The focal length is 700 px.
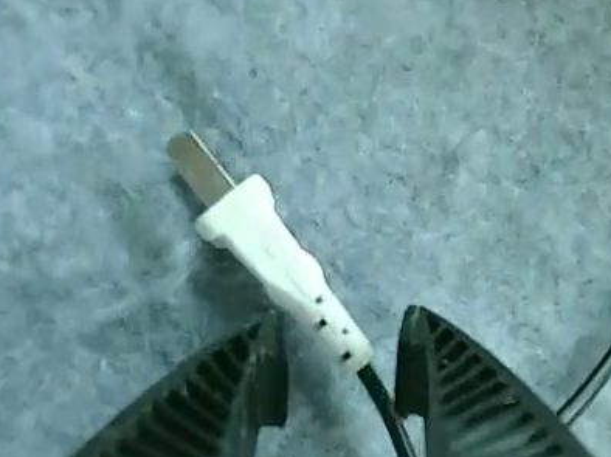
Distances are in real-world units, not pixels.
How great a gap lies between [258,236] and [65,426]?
48mm

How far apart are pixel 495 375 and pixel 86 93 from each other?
0.096 meters

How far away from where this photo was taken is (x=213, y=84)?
0.151 meters

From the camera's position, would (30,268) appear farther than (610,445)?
No

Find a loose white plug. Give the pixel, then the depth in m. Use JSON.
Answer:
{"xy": [279, 262], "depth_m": 0.132}

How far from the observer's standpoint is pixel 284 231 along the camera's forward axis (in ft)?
0.438

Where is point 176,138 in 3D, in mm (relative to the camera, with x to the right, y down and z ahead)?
(-26, -18, 142)

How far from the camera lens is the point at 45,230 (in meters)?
0.137

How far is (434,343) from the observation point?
0.116 metres

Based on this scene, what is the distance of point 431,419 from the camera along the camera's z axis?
0.322ft

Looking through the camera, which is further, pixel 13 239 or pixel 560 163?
pixel 560 163

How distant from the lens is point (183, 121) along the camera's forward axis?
5.82 inches

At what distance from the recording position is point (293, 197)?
0.493ft

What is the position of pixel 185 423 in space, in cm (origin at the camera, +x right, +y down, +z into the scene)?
(-1.7, 2.7, 10.0)

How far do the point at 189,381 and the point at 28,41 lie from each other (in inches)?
3.16

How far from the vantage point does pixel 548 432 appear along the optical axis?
94mm
